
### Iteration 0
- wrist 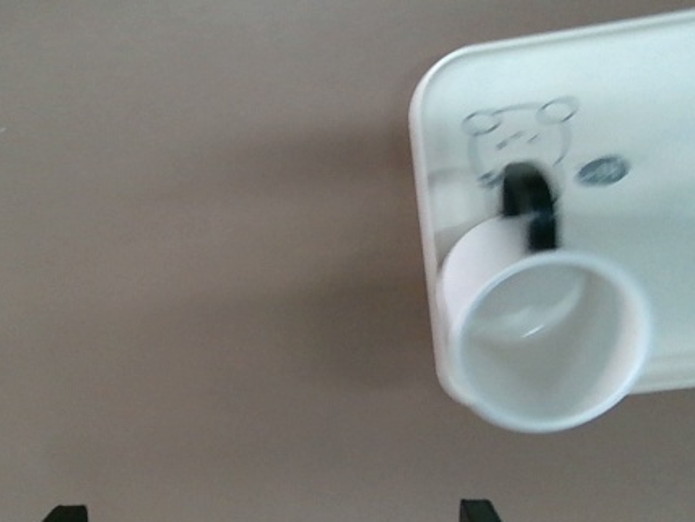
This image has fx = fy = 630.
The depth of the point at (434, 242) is 376 millimetres.
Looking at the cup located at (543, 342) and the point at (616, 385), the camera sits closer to the point at (616, 385).
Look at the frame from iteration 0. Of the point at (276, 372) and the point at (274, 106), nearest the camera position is the point at (274, 106).
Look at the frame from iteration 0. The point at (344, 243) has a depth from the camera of 377 millimetres.

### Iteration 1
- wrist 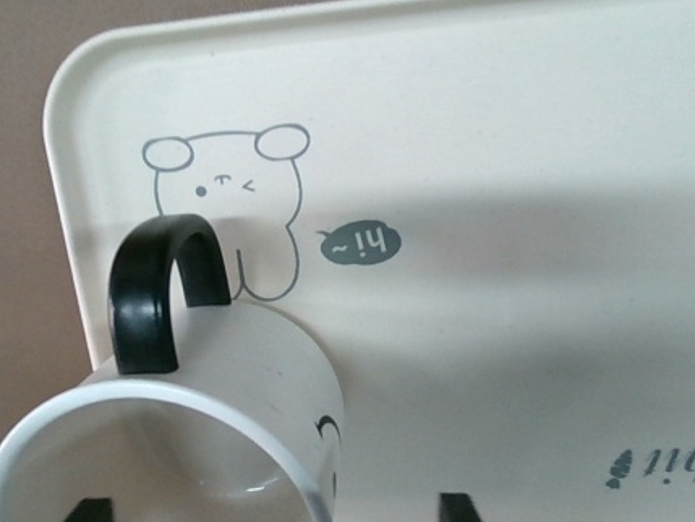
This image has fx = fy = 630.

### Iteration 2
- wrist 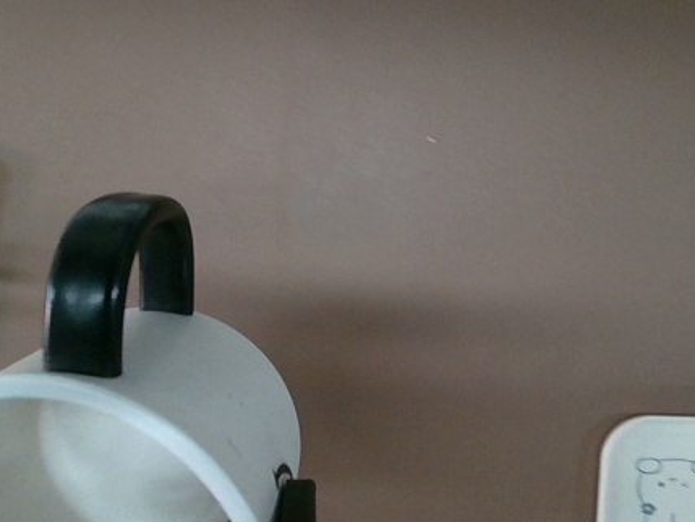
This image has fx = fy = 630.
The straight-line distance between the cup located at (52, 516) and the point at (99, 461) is 20 millimetres.
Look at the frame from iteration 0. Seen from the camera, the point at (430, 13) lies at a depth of 334 millimetres.

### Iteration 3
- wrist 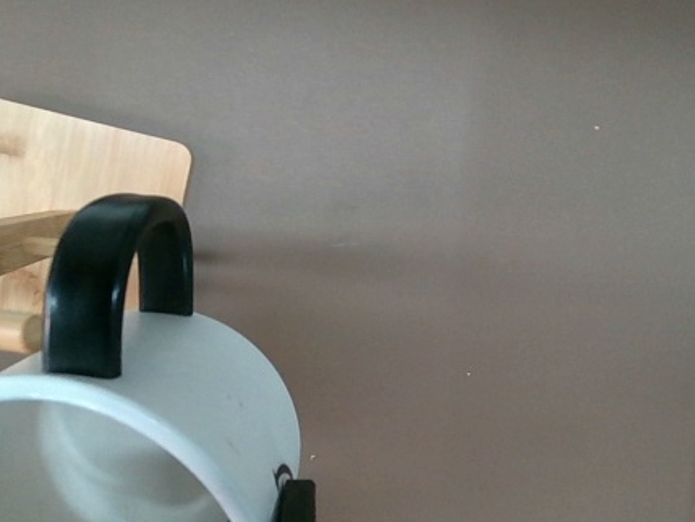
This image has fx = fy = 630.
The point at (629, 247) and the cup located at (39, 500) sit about 485 millimetres from each other.
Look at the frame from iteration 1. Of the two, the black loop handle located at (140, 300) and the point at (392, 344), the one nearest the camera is the black loop handle located at (140, 300).
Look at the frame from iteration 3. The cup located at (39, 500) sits 179 millimetres from the camera.
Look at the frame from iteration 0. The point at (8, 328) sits 395 millimetres from the camera.
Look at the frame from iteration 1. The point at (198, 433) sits 241 millimetres from the camera.
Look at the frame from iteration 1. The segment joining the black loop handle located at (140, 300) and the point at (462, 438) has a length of 139 millimetres.
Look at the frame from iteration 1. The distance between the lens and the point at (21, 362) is 244 millimetres.
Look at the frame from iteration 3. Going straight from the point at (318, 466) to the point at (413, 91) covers 310 millimetres.
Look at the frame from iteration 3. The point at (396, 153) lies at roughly 491 millimetres from the camera.
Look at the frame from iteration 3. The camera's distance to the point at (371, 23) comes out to 475 millimetres.
